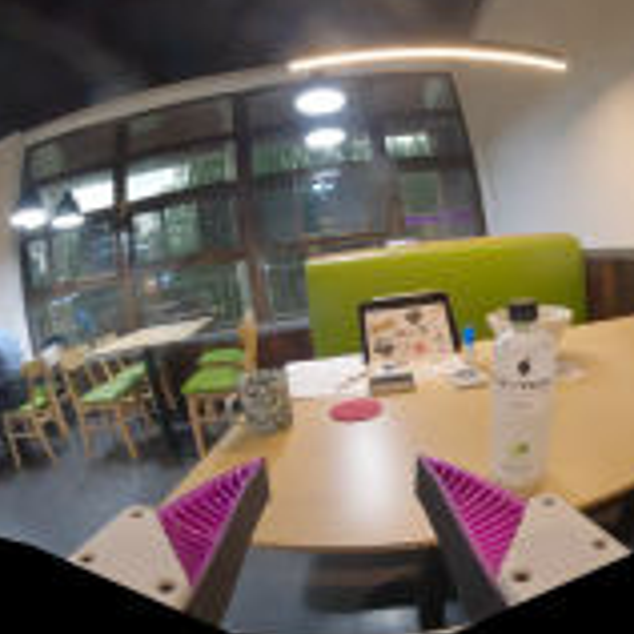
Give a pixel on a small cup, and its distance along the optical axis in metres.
(266,399), 0.5m
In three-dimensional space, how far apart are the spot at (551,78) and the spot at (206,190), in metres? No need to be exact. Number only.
2.8
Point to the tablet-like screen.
(411,331)
